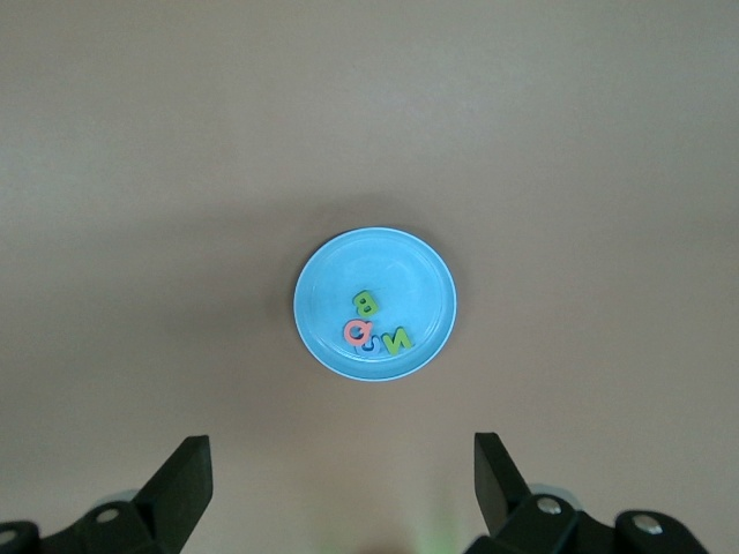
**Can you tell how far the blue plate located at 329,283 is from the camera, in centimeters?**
55.3

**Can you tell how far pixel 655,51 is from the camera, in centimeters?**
49.5

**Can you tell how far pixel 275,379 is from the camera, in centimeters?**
59.1

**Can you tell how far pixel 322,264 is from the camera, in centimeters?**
54.1

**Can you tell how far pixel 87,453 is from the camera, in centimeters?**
61.4

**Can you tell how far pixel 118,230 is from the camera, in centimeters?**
53.2

